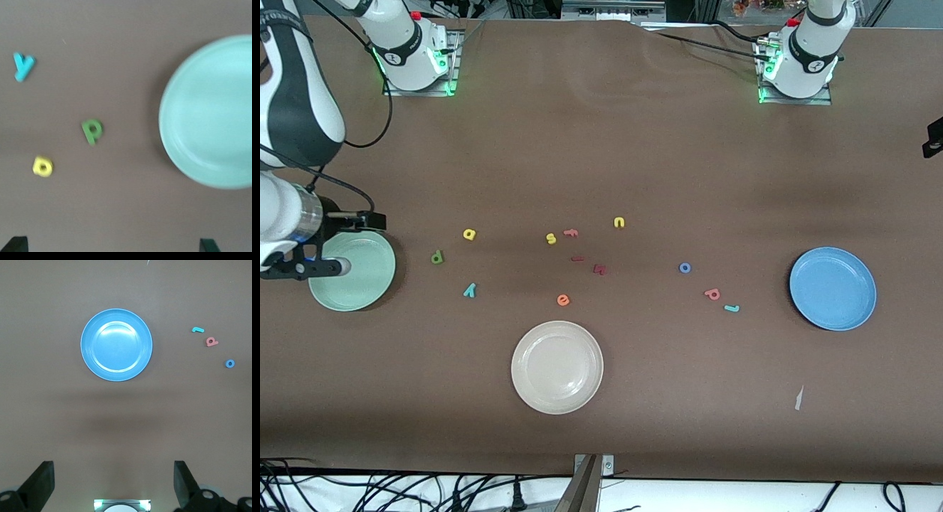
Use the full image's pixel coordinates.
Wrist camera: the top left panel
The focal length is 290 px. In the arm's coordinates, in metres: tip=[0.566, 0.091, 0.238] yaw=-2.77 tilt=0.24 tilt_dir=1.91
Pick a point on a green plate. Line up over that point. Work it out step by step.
Green plate: pixel (238, 111)
Spot straight below the gripper: (126, 119)
Error right in the picture ≈ 0.148 m
Error up in the picture ≈ 0.011 m
Picture right, in the arm's axes = (cos(yaw), sin(yaw)) = (cos(-2.77), sin(-2.77)) = (-0.932, -0.363)
Picture up, in the arm's axes = (-sin(yaw), cos(yaw)) = (0.363, -0.932)
Move = error right × picture right + error up × picture up = 0.148 × (-0.932, -0.363) + 0.011 × (0.363, -0.932) = (-0.134, -0.064) m
New position = tip + move = (0.566, 0.091) + (-0.134, -0.064) = (0.432, 0.027) m
Length of the move = √((-0.134)² + (-0.064)²) = 0.148 m
Lined up before the move (within 0.02 m)? 0.148 ≥ 0.02, so no
